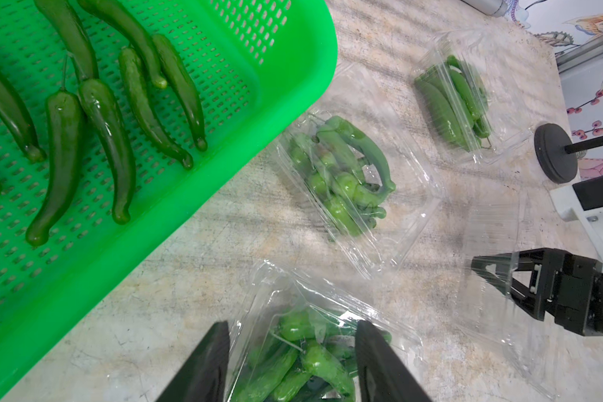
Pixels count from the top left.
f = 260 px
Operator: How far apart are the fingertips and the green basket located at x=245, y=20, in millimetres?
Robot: About 259 millimetres
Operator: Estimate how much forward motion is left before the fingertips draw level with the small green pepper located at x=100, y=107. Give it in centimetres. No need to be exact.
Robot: About 13 centimetres
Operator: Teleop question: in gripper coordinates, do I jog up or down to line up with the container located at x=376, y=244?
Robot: Down
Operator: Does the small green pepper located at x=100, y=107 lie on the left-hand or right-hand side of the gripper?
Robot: Left
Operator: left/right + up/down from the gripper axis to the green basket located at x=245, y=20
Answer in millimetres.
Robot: Left: 47 millimetres; up: 111 millimetres
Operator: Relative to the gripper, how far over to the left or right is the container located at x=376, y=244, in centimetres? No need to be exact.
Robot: Right: 10 centimetres
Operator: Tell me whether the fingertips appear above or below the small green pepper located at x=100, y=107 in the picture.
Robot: Below
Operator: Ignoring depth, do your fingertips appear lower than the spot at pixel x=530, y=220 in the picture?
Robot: Yes
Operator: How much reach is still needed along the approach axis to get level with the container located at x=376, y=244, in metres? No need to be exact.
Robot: About 0.18 metres
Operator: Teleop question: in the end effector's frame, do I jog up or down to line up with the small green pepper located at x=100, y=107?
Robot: Up
